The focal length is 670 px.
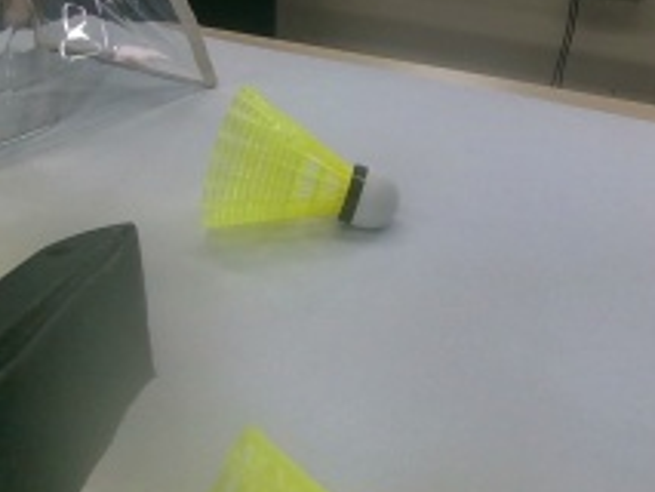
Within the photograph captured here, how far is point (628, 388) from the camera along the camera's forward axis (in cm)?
20.2

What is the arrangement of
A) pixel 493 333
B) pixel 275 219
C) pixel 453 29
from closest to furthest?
pixel 493 333, pixel 275 219, pixel 453 29

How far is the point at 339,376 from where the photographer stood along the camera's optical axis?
215 millimetres

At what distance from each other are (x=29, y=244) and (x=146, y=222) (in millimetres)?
47

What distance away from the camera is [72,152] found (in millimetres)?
381

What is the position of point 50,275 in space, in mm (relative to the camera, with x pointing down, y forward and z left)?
(3, 74, 29)

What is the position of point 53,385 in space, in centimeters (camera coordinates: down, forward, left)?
(1.3, 6.9, 2.6)

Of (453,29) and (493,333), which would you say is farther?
(453,29)

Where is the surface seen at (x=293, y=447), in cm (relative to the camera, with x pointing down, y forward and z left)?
(5.6, 19.1, 0.9)

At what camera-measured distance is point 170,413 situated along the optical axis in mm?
205

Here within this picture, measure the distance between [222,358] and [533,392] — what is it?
0.328 feet

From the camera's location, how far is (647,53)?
139.9 centimetres

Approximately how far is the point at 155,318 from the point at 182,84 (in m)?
0.278

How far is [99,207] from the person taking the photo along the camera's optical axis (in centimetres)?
32.1

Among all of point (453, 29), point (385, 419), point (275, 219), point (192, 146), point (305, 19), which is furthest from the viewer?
point (305, 19)

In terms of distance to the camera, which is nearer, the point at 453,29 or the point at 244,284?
the point at 244,284

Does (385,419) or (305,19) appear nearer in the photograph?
(385,419)

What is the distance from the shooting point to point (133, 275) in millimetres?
85

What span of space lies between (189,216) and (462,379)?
0.509 ft

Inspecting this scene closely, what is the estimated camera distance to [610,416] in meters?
0.194

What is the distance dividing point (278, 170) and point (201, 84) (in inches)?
8.91

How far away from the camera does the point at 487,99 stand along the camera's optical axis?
0.450 meters

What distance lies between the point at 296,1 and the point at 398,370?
175.2cm
